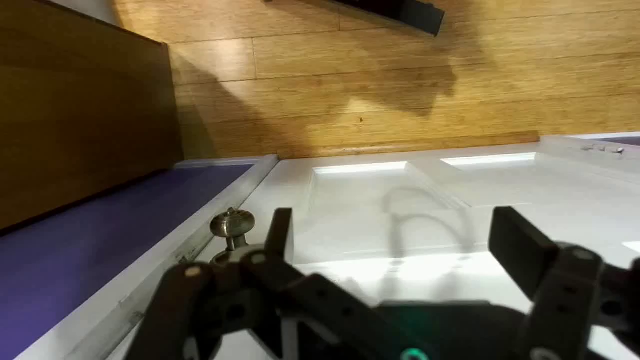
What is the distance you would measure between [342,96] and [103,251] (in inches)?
35.40

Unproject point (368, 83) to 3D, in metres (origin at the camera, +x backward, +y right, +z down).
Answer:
(-1.202, 0.151, -0.323)

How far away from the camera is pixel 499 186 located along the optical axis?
0.743 m

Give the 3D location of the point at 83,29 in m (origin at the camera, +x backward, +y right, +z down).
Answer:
(-0.789, -0.513, -0.329)

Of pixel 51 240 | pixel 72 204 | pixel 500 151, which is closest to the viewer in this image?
pixel 51 240

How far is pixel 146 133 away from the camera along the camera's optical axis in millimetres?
1027

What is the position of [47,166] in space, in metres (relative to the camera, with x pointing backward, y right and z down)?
(-0.676, -0.505, -0.029)

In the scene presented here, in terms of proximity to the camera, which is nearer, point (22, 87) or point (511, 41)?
point (22, 87)

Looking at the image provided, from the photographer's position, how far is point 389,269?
15.96 inches

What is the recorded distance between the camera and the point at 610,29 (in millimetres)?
1137

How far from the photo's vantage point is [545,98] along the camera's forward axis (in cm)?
119.3

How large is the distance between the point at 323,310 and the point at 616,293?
9.2cm

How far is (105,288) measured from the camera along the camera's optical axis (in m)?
0.354

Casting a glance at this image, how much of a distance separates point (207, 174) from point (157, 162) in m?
0.179

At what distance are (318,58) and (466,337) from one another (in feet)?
3.893

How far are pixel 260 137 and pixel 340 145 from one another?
276 mm

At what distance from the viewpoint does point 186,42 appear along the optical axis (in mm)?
1189

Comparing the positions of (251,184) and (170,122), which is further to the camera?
(170,122)

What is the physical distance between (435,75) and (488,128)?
0.251 m

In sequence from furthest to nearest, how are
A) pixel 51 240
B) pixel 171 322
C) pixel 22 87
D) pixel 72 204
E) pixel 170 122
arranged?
pixel 170 122 → pixel 72 204 → pixel 22 87 → pixel 51 240 → pixel 171 322

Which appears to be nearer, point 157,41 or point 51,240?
point 51,240

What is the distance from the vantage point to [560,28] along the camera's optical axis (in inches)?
44.90

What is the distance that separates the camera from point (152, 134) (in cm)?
106.6
